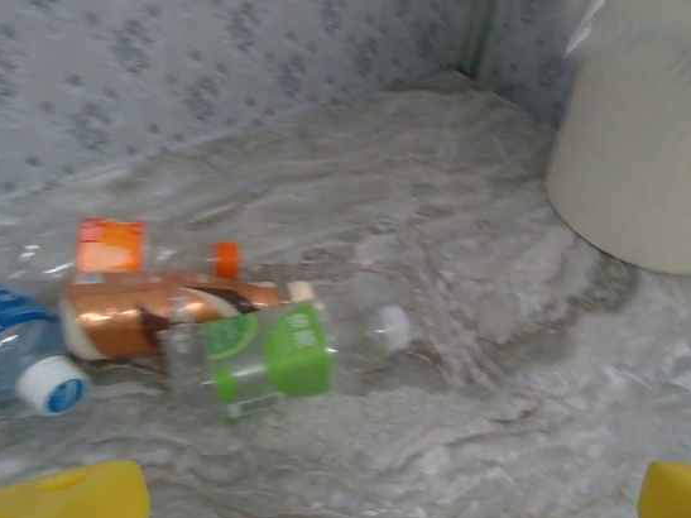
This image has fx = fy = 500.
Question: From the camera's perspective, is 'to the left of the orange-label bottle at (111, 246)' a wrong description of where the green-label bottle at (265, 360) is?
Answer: yes

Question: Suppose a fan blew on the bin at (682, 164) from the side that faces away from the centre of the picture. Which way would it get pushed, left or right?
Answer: left

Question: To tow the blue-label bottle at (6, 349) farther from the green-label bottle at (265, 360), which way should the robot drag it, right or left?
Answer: left

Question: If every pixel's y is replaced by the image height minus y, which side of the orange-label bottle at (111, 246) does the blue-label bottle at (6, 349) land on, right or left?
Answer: left

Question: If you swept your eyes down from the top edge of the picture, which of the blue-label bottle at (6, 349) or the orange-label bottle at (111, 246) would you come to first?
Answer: the orange-label bottle

